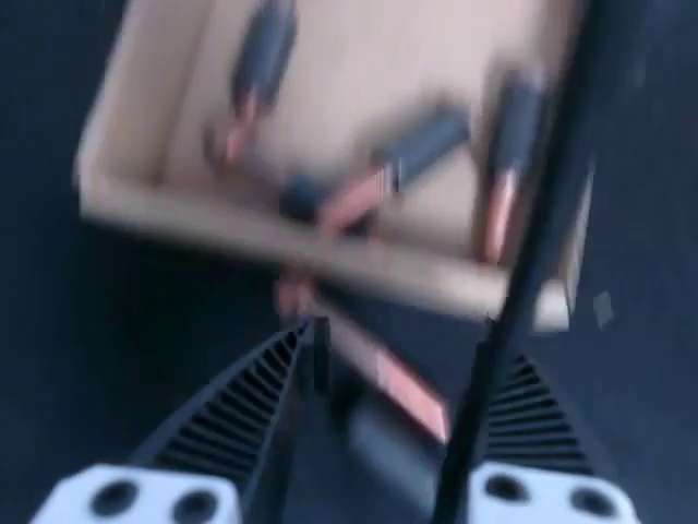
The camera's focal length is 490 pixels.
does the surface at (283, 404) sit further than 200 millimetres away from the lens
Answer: no
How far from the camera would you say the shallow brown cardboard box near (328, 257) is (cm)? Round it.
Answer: 15 centimetres
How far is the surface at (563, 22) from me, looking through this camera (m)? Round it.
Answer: 0.19 metres
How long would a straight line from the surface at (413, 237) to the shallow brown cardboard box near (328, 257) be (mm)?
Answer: 40 millimetres
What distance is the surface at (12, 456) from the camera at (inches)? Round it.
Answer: 7 inches
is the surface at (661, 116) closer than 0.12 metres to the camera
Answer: no
